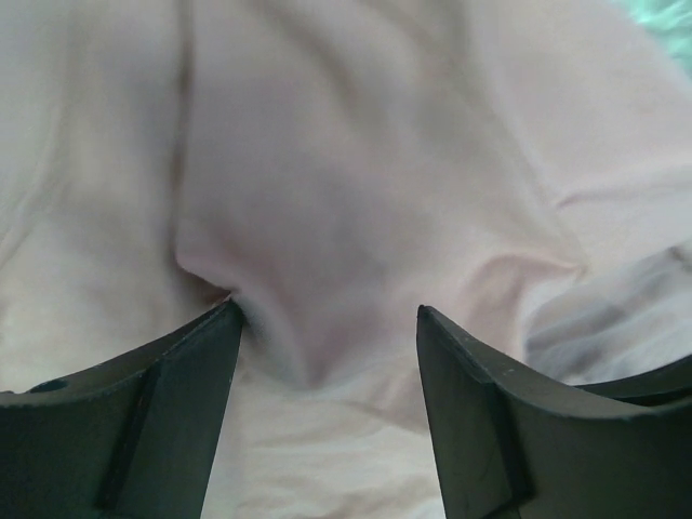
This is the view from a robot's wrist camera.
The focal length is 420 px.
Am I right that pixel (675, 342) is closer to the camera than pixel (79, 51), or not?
no

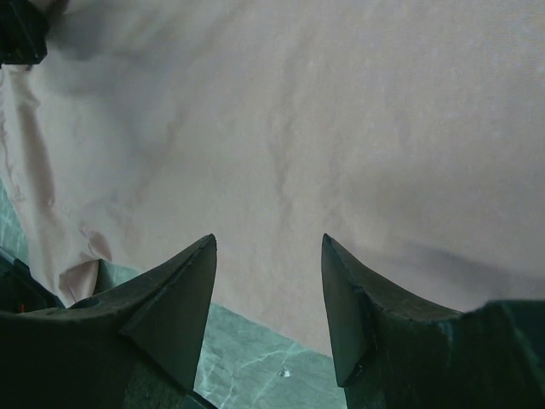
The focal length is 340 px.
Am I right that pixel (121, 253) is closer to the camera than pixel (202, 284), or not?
no

